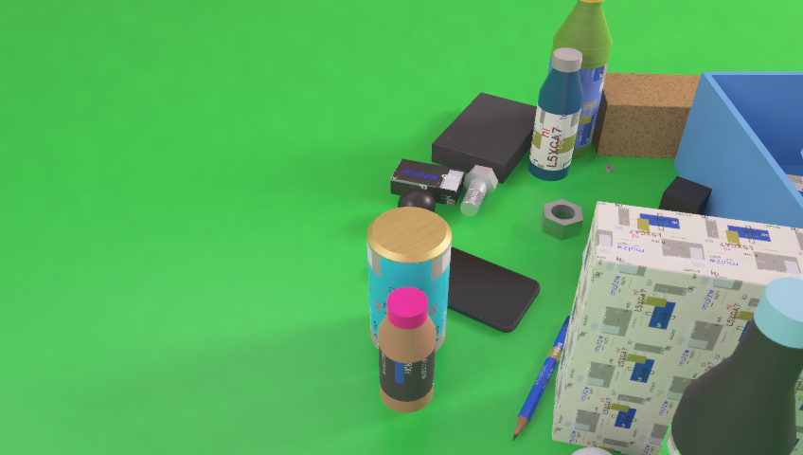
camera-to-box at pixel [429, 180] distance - 75.2cm
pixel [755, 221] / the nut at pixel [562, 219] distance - 17.6cm
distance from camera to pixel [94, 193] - 76.9cm
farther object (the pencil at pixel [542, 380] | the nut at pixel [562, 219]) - the nut
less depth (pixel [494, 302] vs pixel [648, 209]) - pixel [648, 209]
